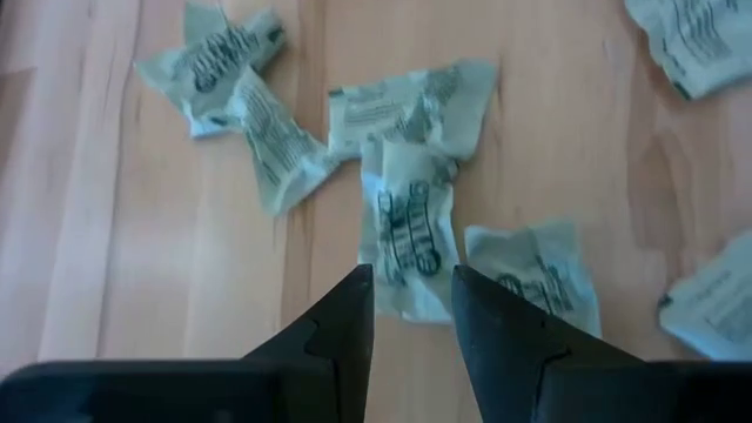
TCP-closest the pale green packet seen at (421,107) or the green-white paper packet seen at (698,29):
pale green packet
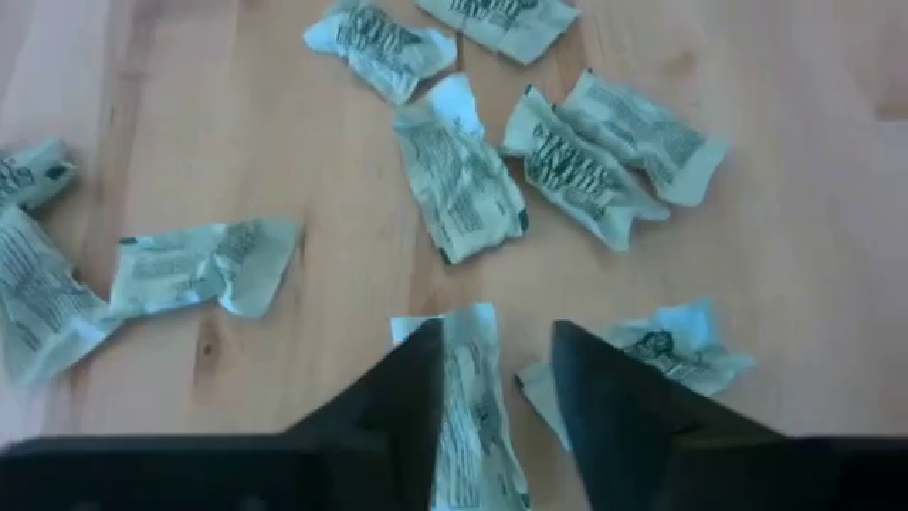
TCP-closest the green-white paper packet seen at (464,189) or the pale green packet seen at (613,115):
green-white paper packet
